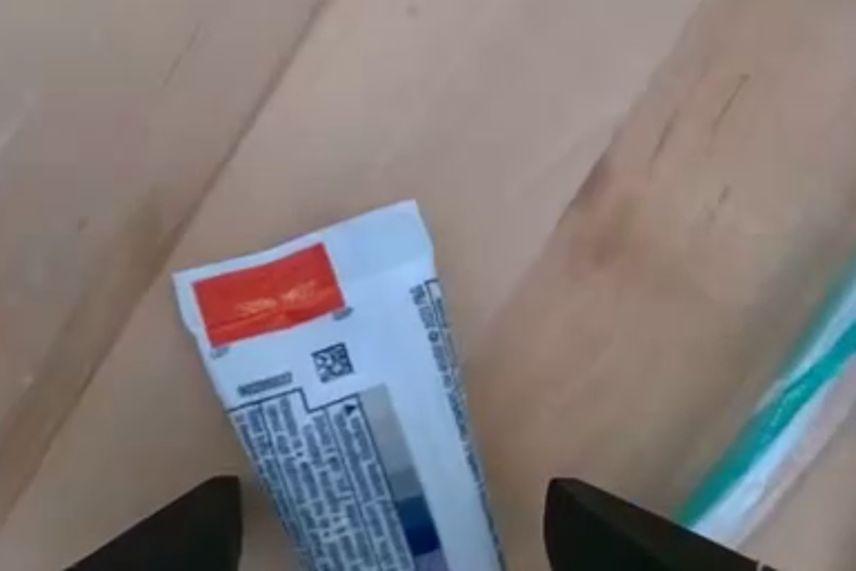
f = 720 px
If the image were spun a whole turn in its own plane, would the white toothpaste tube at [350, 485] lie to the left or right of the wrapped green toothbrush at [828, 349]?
Left
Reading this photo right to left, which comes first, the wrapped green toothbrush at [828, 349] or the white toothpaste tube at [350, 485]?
The wrapped green toothbrush
